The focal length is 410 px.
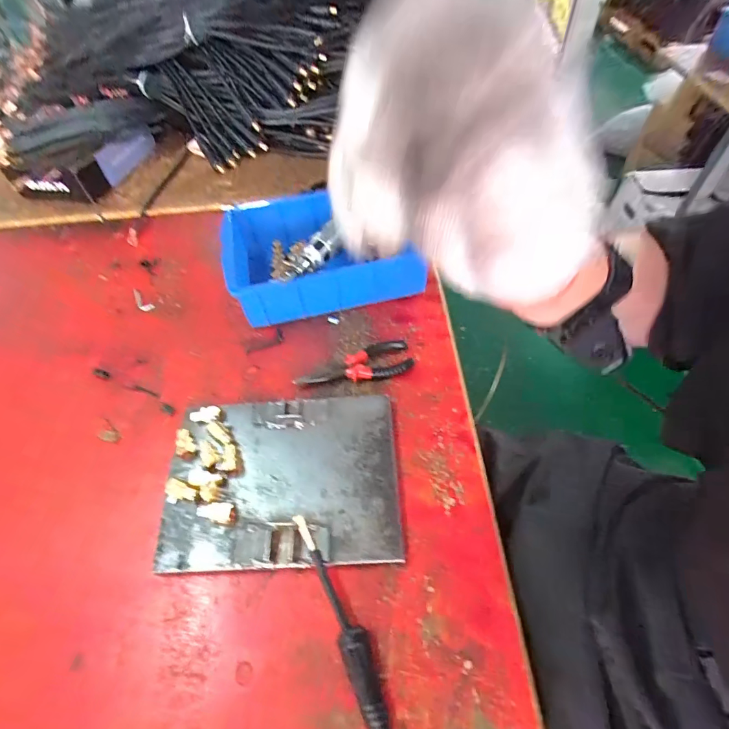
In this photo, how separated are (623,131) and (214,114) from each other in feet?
6.481

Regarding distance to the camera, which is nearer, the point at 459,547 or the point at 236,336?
the point at 459,547

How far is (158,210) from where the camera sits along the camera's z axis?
0.812 metres

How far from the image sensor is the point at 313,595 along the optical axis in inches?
15.97

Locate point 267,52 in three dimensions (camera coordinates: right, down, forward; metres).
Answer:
(-0.198, -0.641, 0.841)

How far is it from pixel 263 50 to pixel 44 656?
102.8 cm

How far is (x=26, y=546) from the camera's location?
1.425 feet

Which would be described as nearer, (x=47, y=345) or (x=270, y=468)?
(x=270, y=468)

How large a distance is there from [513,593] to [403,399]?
24.0cm

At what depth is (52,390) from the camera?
1.813 ft

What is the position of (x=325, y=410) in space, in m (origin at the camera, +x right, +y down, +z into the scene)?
(-0.048, 0.056, 0.505)

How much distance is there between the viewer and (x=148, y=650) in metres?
0.381

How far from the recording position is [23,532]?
17.38 inches

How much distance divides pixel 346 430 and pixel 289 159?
68.6 cm

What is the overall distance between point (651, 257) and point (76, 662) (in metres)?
0.616

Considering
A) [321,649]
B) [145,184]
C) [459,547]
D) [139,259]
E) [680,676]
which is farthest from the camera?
[145,184]

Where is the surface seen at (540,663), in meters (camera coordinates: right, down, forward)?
(0.157, 0.266, 0.365)

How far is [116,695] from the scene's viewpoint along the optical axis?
362mm

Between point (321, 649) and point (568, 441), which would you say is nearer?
point (321, 649)

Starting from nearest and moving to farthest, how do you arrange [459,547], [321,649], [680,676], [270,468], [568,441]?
[680,676] → [321,649] → [459,547] → [270,468] → [568,441]

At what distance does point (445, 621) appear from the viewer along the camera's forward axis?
1.270 ft

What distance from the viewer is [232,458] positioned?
46.5 centimetres

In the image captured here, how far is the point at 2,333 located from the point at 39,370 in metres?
0.111
